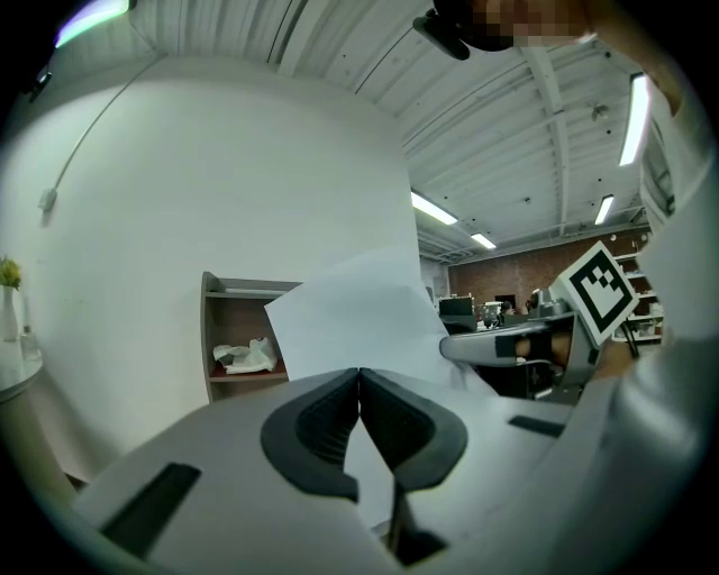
For this image, determine the depth of pixel [466, 298]. Give it in metres. -> roughly 2.31 metres
Q: distance between pixel [499, 285] and pixel [279, 264] (metres)? -> roughly 5.15 metres
Would you say pixel [499, 285] lies more than 2 metres from where the camera is? Return a boolean. -> true
Can you tell how far pixel [453, 259] is from the camera (metres)? -> roughly 4.29 metres
What's nearer the camera in this picture, pixel [503, 251] or pixel [279, 264]? -> pixel [279, 264]
Please report the distance between the lens and pixel [235, 184]. Give it in metres. -> roughly 0.46 metres
